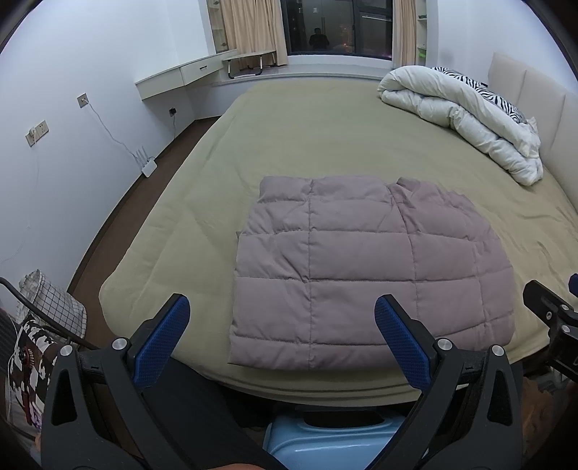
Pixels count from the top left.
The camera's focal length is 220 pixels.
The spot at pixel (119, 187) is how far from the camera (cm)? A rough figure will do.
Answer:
143 cm
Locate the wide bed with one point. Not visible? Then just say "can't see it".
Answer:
(325, 145)
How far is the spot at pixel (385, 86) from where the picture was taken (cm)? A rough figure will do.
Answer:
89 cm
